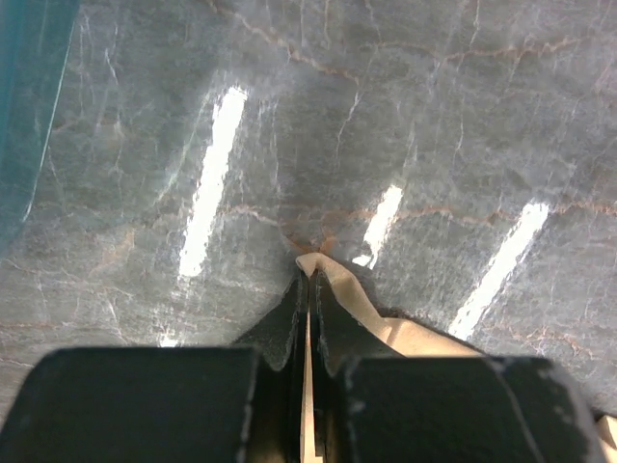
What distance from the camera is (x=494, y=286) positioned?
0.515ft

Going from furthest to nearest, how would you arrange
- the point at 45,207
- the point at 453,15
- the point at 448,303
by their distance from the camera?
the point at 448,303 > the point at 45,207 > the point at 453,15

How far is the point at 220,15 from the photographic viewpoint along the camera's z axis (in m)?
0.114

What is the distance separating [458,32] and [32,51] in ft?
0.437

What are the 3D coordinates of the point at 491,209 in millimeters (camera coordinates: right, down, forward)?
(67, -9, 143)

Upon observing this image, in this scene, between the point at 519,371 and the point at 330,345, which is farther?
the point at 330,345

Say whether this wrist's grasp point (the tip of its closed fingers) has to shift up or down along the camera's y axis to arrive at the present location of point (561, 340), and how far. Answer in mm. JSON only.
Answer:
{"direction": "down", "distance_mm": 30}

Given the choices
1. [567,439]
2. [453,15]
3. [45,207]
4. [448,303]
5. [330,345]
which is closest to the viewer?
[567,439]

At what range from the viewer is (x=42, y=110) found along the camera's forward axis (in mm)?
124

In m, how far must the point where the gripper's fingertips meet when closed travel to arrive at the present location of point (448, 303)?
0.061

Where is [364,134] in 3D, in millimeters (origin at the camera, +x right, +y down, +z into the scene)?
(17, -34, 130)

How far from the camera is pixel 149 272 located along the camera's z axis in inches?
5.91

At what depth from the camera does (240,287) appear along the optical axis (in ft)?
0.505

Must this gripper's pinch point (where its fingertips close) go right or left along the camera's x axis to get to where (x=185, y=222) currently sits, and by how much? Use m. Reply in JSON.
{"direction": "left", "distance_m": 0.046}

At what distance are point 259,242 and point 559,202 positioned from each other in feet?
0.377

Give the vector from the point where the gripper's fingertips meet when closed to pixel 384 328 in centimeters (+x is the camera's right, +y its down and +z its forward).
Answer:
(3.1, 2.2, 1.1)

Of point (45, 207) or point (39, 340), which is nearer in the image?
point (45, 207)

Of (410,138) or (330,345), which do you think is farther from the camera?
(410,138)

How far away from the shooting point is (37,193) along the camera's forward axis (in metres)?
0.135

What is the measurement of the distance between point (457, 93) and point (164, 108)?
97 millimetres

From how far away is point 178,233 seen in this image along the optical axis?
143mm

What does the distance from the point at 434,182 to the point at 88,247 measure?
0.438 feet

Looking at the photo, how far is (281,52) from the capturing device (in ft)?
0.389

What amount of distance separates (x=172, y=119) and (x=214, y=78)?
2.0 cm

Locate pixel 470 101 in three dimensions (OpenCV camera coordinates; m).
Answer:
(0.053, -0.044, 0.126)

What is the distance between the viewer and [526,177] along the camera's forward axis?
0.138m

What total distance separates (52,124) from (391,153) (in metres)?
0.116
